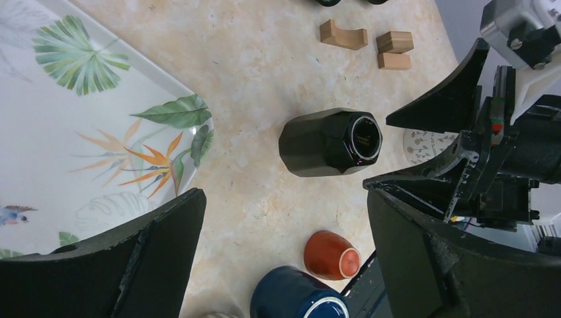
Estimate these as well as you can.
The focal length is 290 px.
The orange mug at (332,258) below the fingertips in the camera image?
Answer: yes
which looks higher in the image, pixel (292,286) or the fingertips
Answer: the fingertips
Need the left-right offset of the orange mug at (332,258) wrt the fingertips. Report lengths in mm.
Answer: right: 59 mm
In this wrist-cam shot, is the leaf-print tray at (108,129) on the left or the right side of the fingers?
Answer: left
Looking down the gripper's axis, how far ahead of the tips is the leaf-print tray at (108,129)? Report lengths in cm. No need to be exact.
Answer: 11 cm
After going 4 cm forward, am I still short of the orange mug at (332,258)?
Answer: yes
